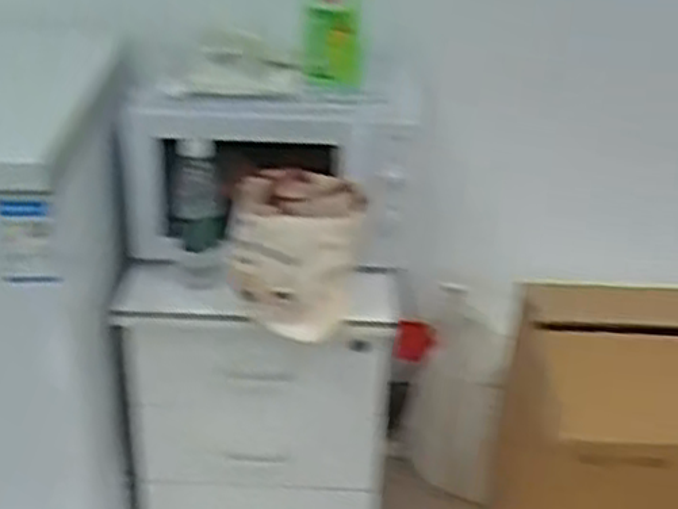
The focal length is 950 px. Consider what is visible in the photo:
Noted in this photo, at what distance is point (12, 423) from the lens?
1.307m

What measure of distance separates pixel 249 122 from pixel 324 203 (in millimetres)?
165

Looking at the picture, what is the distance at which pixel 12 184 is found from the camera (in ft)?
3.519

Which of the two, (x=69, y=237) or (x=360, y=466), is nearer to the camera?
(x=69, y=237)

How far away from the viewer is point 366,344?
53.86 inches

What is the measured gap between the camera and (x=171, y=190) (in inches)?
53.81

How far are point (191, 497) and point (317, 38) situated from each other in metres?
0.757

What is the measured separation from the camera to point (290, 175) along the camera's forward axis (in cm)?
132.8

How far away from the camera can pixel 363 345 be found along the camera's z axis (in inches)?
53.85

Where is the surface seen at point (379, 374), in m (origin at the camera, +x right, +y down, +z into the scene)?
(0.061, 0.179, 1.413)

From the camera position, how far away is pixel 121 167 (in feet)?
4.482

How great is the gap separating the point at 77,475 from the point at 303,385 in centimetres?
35.8

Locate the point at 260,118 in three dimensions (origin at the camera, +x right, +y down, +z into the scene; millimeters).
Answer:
(-111, -192, 1336)

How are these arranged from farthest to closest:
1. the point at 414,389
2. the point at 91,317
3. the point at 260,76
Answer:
the point at 414,389, the point at 260,76, the point at 91,317

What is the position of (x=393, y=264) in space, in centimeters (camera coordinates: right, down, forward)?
(8.3, 1.6, 144.8)

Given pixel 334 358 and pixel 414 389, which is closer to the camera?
pixel 334 358

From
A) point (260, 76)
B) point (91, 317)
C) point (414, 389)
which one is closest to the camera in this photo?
point (91, 317)

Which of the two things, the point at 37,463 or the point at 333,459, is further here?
the point at 333,459

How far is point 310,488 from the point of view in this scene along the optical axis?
1.518 m

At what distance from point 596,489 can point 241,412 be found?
52.9 cm

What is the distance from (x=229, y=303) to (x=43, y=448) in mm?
336

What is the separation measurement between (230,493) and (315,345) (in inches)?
13.60

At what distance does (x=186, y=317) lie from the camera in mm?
1347
